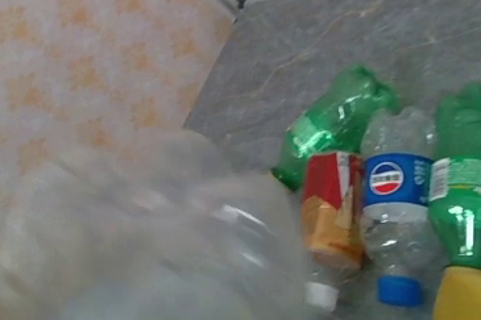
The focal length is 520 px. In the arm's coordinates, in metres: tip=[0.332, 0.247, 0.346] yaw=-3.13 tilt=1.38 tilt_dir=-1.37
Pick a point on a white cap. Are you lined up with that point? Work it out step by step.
White cap: pixel (323, 296)
Where the gripper would land, going straight down: below the picture
Error right in the picture ≈ -0.146 m
Error up in the picture ≈ 0.163 m
Picture right, in the arm's axes = (cos(yaw), sin(yaw)) = (cos(-3.13), sin(-3.13)) = (-1.000, -0.012)
Picture up, in the arm's axes = (-sin(yaw), cos(yaw)) = (0.012, -1.000)
Move = error right · picture right + error up · picture up = -0.146 · (-1.000, -0.012) + 0.163 · (0.012, -1.000) = (0.148, -0.161) m
New position = tip + move = (0.332, 0.247) + (0.148, -0.161) = (0.480, 0.086) m
Length of the move = √(0.148² + (-0.161)²) = 0.219 m
Lined up (within 0.02 m)? 0.219 ≥ 0.02, so no
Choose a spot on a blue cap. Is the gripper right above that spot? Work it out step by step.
Blue cap: pixel (397, 290)
Where the gripper would land, going straight down: below the picture
Error right in the picture ≈ -0.084 m
Error up in the picture ≈ 0.145 m
Picture right, in the arm's axes = (cos(yaw), sin(yaw)) = (cos(-3.13), sin(-3.13)) = (-1.000, -0.012)
Picture up, in the arm's axes = (-sin(yaw), cos(yaw)) = (0.012, -1.000)
Move = error right · picture right + error up · picture up = -0.084 · (-1.000, -0.012) + 0.145 · (0.012, -1.000) = (0.086, -0.144) m
New position = tip + move = (0.332, 0.247) + (0.086, -0.144) = (0.418, 0.103) m
Length of the move = √(0.086² + (-0.144)²) = 0.168 m
Lined up (within 0.02 m)? 0.168 ≥ 0.02, so no
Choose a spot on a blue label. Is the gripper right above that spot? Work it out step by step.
Blue label: pixel (397, 175)
Where the gripper would land, going straight down: below the picture
Error right in the picture ≈ -0.047 m
Error up in the picture ≈ 0.217 m
Picture right, in the arm's axes = (cos(yaw), sin(yaw)) = (cos(-3.13), sin(-3.13)) = (-1.000, -0.012)
Picture up, in the arm's axes = (-sin(yaw), cos(yaw)) = (0.012, -1.000)
Move = error right · picture right + error up · picture up = -0.047 · (-1.000, -0.012) + 0.217 · (0.012, -1.000) = (0.050, -0.216) m
New position = tip + move = (0.332, 0.247) + (0.050, -0.216) = (0.382, 0.031) m
Length of the move = √(0.050² + (-0.216)²) = 0.222 m
Lined up (within 0.02 m)? 0.222 ≥ 0.02, so no
